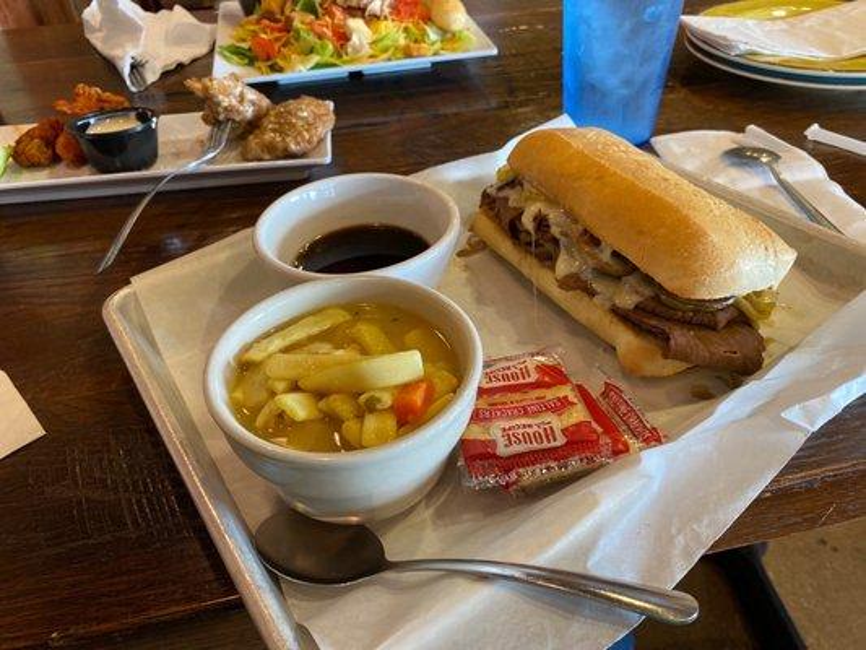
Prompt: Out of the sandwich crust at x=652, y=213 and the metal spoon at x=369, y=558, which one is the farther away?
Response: the sandwich crust

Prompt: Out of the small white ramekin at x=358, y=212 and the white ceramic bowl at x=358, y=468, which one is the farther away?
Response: the small white ramekin

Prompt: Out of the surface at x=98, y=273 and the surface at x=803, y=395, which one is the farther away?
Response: the surface at x=98, y=273

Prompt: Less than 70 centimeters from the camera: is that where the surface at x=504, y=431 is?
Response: yes

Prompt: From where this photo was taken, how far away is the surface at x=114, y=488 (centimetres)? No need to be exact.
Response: 44 centimeters

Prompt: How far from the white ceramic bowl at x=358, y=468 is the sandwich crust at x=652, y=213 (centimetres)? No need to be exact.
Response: 22 centimeters

